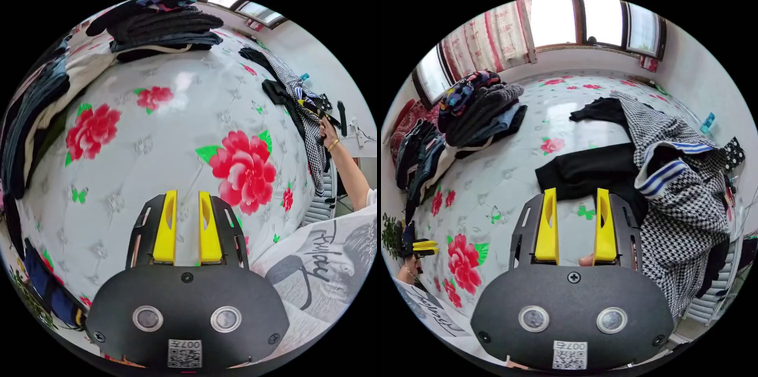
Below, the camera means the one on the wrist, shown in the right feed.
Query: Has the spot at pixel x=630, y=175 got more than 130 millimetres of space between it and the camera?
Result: yes
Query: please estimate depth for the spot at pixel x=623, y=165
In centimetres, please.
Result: The spot at pixel x=623, y=165 sits about 27.5 centimetres away.
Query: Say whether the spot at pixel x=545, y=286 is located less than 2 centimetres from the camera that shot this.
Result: no
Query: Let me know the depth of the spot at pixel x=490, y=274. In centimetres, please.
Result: Looks like 20.2 centimetres.
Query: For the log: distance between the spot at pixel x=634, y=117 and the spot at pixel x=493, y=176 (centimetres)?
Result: That's roughly 56.1 centimetres.
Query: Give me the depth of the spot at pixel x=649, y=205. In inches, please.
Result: Close to 9.0 inches.
